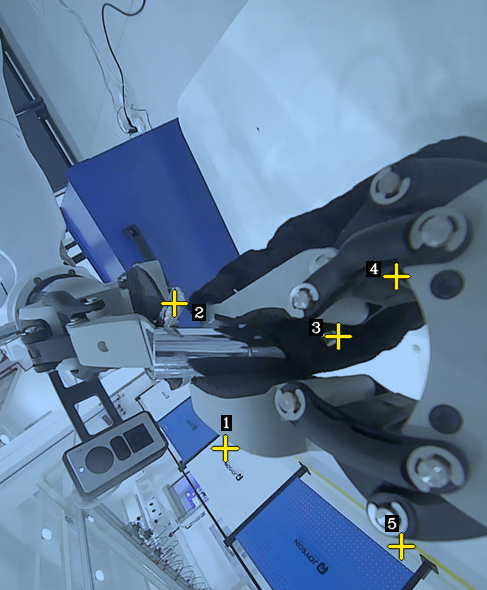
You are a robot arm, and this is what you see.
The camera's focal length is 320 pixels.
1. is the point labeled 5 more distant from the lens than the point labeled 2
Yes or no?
yes
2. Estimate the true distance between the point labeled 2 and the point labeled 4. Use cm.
8.2 cm
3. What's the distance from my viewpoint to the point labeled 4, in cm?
7.7 cm
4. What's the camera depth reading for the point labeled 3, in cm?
10.8 cm
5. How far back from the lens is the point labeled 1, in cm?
426.6 cm
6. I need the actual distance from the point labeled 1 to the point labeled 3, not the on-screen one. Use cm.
470.7 cm
